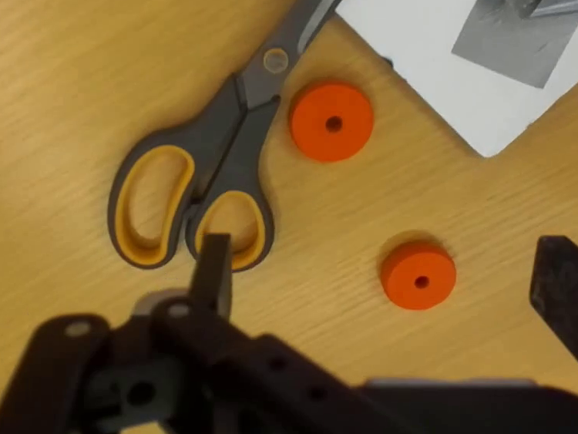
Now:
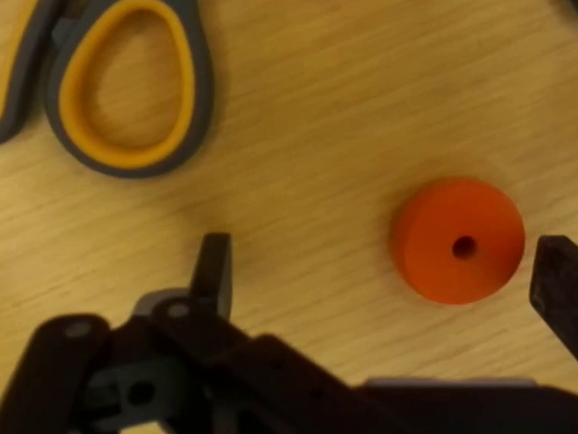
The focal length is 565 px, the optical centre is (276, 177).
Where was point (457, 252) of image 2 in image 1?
[417, 284]
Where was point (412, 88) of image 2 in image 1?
[383, 200]
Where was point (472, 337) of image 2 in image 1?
[434, 321]
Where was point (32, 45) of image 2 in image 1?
[179, 220]
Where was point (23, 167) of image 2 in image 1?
[174, 269]
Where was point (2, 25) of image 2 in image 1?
[157, 204]
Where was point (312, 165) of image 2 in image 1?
[331, 246]
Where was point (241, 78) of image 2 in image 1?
[286, 209]
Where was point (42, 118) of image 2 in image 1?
[182, 244]
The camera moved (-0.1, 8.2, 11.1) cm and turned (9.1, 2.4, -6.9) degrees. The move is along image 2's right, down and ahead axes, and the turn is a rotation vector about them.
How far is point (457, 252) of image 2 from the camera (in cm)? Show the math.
In image 1: (417, 284)
Lens distortion: small
With the camera's turn undone = (417, 284) rotated by (-9.1, -2.4, 6.9) degrees = (378, 395)
Shift in y = 395 - 252 = 143 px
Pixels from centre = 395 - 177 = 218 px
Depth = (focal length * move down - pixels from centre * move ahead) / shift = (565 * 8.2 - 218 * 11.1) / 143 = (4633 - 2419.8) / 143 = 2213.2 / 143 = 15.5 cm
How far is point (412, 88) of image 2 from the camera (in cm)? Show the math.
In image 1: (383, 200)
Lens distortion: small
With the camera's turn undone = (383, 200) rotated by (-9.1, -2.4, 6.9) degrees = (352, 302)
Shift in y = 302 - 88 = 214 px
Pixels from centre = 302 - 177 = 125 px
Depth = (focal length * move down - pixels from centre * move ahead) / shift = (565 * 8.2 - 125 * 11.1) / 214 = (4633 - 1387.5) / 214 = 3245.5 / 214 = 15.2 cm
